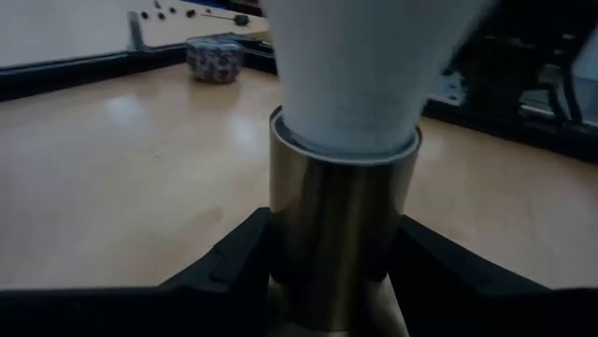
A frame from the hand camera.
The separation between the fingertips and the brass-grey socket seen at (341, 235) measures 3.6 cm.
